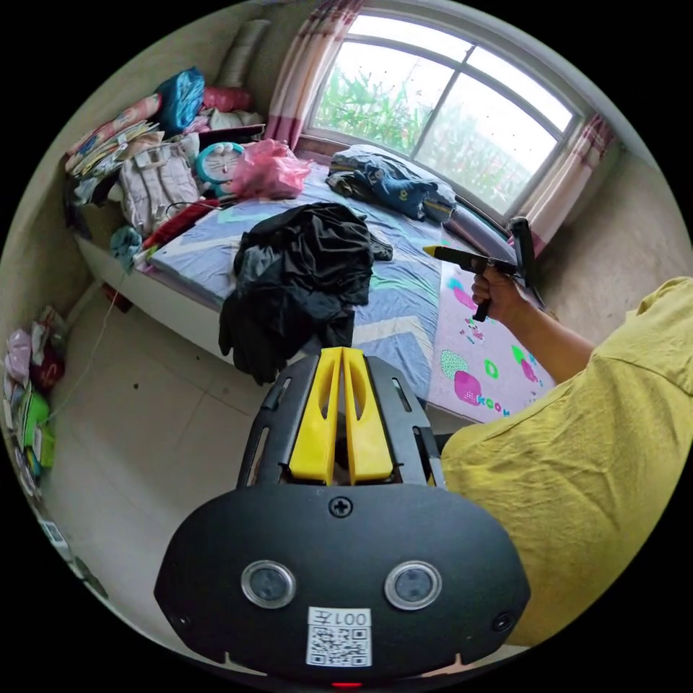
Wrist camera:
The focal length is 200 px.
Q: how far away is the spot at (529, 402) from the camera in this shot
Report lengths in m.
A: 0.857 meters
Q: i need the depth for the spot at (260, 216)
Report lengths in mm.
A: 887 millimeters
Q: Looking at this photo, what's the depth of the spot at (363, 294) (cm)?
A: 74.8 centimeters
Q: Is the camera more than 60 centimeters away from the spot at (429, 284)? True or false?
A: true
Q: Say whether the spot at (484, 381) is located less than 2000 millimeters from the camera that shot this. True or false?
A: true
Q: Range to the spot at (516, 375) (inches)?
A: 36.3 inches
